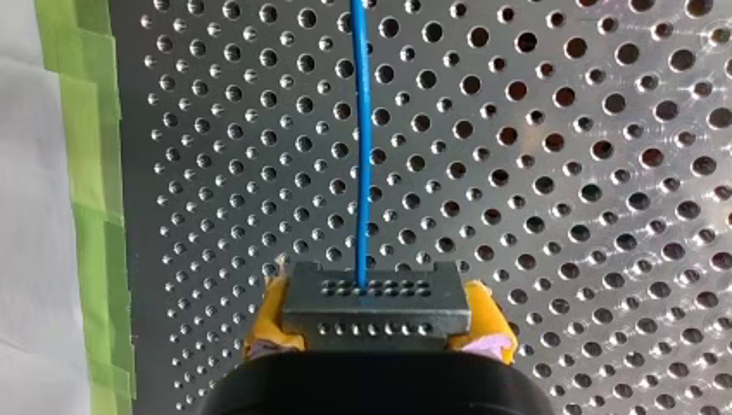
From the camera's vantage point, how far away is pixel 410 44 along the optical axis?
9.29 inches

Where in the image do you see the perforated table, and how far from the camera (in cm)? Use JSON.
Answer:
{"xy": [560, 173], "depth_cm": 23.7}

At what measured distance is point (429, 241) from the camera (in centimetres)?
27.0

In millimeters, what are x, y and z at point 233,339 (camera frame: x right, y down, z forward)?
(-87, 76, 339)

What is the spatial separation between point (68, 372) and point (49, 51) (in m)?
0.25

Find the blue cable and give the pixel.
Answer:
(363, 156)

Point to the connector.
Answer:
[377,294]

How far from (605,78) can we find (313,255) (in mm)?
170

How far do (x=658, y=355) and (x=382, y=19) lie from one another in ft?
0.68

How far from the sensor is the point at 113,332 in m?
0.38

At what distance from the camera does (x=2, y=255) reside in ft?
1.28

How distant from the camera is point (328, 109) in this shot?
0.26 meters

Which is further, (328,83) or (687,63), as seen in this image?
(328,83)

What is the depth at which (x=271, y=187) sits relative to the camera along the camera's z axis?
28.7 cm

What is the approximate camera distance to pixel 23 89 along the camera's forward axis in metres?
0.32

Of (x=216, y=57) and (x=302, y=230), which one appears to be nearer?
(x=216, y=57)

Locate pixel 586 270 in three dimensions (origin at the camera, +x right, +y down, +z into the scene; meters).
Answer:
(0.105, 0.023, 0.251)

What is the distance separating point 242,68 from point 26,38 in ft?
0.46

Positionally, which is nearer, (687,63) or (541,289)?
(687,63)

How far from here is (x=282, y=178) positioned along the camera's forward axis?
0.28 meters
